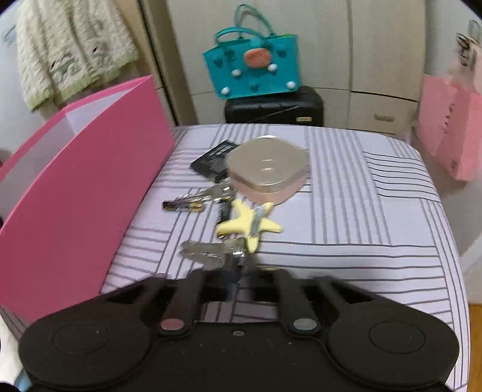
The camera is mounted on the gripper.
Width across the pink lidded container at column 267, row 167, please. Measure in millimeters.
My estimate is 83 millimeters.
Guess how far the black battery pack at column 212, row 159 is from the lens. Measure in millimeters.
261 millimeters.
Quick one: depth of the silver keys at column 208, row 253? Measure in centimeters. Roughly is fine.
17 centimeters, roughly.
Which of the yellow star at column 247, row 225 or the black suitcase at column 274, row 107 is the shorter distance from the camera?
Looks like the yellow star.
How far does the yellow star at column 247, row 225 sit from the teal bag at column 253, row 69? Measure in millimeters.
Around 657 millimeters, point to point.
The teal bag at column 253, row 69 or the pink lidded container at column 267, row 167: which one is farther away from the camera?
Farther: the teal bag
